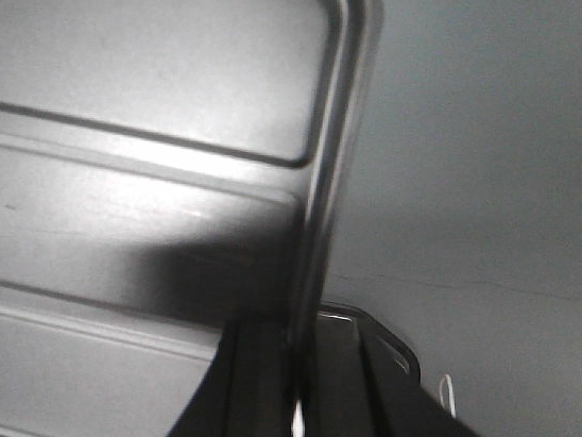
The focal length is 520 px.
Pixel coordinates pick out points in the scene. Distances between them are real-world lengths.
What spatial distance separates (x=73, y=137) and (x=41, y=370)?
2.63 inches

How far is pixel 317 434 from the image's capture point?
3.11 inches

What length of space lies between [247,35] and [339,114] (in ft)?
0.087

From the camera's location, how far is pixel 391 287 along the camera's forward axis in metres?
0.925

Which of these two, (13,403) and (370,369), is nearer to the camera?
(370,369)

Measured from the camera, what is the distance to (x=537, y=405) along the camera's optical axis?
0.908 m

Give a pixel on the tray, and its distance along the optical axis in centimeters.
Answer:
[133,189], 12.1 centimeters

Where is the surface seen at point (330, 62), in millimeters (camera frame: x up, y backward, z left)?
(33, -111, -8)

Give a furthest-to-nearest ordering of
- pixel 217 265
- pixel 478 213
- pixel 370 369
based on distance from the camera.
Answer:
pixel 478 213 > pixel 217 265 > pixel 370 369

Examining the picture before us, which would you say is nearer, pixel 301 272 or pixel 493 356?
pixel 301 272

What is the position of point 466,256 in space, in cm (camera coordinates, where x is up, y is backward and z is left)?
(-6.6, -90.8, -30.4)

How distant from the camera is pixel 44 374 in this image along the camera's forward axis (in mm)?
145

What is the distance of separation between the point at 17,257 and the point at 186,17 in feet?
0.237

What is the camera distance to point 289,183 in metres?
0.118

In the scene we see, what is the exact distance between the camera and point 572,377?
906 mm

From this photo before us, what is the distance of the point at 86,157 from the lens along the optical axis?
0.403 ft

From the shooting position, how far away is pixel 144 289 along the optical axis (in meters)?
0.127

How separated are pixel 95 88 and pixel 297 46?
4.7 cm
